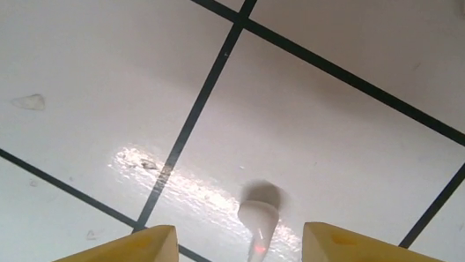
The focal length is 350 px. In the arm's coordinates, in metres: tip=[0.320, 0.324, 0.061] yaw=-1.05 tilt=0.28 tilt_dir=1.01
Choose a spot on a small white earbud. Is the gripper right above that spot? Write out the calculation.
Small white earbud: at (259, 215)
Where the gripper would land: (254, 172)
Offset right in the picture ≈ 0.002 m
Offset up in the picture ≈ -0.018 m
Picture right, in the arm's axes = (cos(yaw), sin(yaw)) = (cos(-1.05), sin(-1.05)) = (0.498, -0.867)
Picture up, in the arm's axes = (-sin(yaw), cos(yaw)) = (0.867, 0.498)
Move = offset right * picture right + offset up * picture up = 0.002 * (0.498, -0.867) + (-0.018) * (0.867, 0.498) = (-0.015, -0.011) m
New position = tip + move = (0.320, 0.324) + (-0.015, -0.011) = (0.305, 0.313) m
Length of the move = sqrt((-0.015)^2 + (-0.011)^2) = 0.019 m
Lined up (within 0.02 m)? 0.019 < 0.02, so yes
